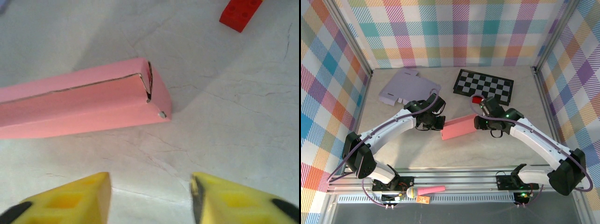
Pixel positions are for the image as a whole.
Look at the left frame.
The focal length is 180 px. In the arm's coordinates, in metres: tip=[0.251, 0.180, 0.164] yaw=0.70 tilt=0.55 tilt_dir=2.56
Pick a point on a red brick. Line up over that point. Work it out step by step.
Red brick: pixel (240, 13)
Spot straight below the gripper: (170, 146)
Error right in the image ~ 0.087 m
Error up in the image ~ 0.156 m
Image right, in the arm's axes = (cos(yaw), sin(yaw)) = (cos(0.70), sin(0.70)) = (0.765, 0.644)
Image up, in the arm's axes = (-sin(yaw), cos(yaw)) = (-0.644, 0.765)
Move = error right * image right + error up * image up = 0.087 * (0.765, 0.644) + 0.156 * (-0.644, 0.765) = (-0.034, 0.175) m
New position = tip + move = (0.251, 0.180) + (-0.034, 0.175) = (0.217, 0.355) m
Distance to move = sqrt((-0.034)**2 + 0.175**2) = 0.178 m
Lined up to begin with (within 0.02 m)? 0.178 >= 0.02, so no
